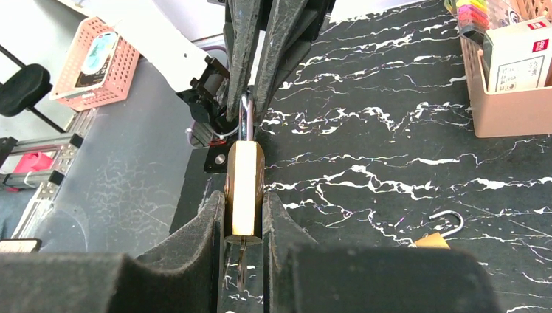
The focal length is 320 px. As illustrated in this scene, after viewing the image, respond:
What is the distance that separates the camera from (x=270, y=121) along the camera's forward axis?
590 millimetres

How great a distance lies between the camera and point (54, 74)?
6.661 feet

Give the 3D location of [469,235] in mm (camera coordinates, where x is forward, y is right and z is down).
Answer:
(377, 225, 92)

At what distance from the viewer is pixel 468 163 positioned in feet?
1.38

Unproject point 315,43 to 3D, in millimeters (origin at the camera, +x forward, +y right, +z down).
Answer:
(657, 79, -230)

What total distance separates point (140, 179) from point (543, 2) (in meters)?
0.70

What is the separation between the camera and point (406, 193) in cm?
43.1

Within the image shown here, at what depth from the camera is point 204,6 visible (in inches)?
29.70

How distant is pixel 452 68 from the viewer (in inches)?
19.90

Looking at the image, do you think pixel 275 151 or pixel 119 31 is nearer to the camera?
pixel 119 31

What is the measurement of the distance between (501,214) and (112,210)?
643 millimetres

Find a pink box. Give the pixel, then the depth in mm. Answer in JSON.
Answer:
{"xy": [527, 94], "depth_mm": 355}

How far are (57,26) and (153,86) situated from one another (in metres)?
1.86

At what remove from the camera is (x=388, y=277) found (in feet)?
0.11

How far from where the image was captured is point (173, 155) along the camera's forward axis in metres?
0.64

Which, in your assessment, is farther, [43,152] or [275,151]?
[43,152]

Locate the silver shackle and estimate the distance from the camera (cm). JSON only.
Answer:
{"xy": [246, 118], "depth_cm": 14.9}

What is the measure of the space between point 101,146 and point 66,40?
6.157 ft

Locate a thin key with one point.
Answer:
[242, 255]

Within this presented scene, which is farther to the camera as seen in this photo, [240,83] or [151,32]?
[151,32]
